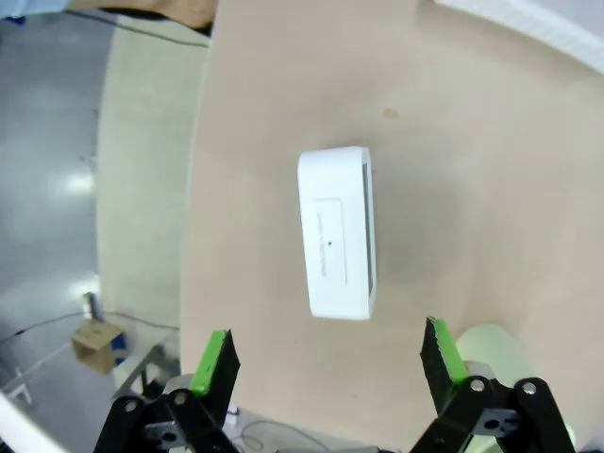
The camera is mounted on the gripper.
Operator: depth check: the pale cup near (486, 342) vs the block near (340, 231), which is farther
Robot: pale cup
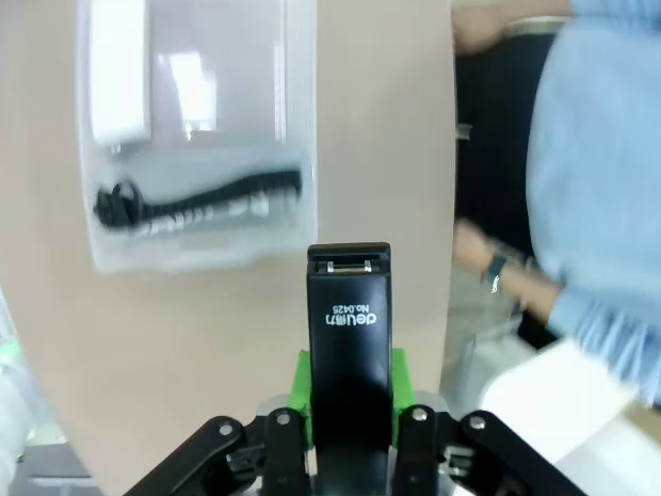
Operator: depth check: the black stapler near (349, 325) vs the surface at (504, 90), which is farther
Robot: surface at (504, 90)
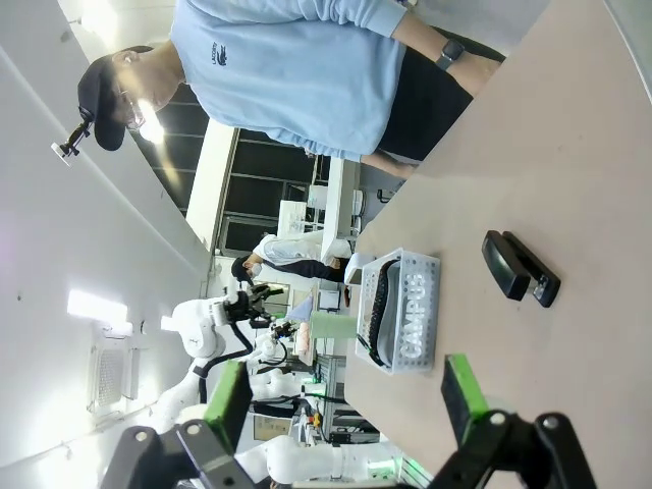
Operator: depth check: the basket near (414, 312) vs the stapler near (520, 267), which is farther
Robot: basket
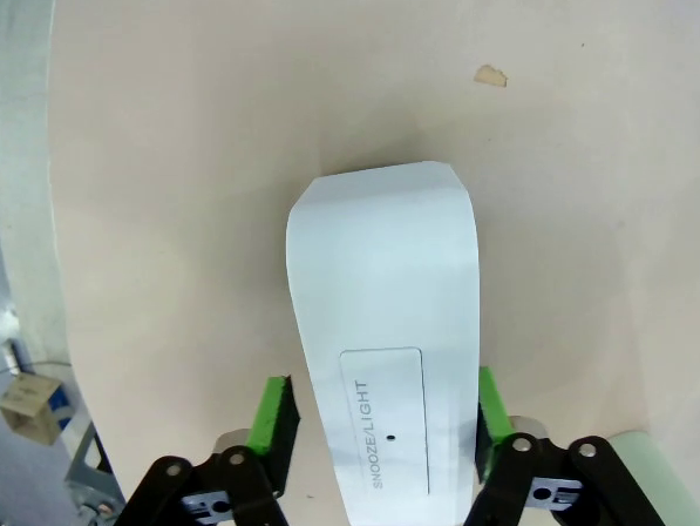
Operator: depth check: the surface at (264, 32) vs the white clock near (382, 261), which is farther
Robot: surface at (264, 32)
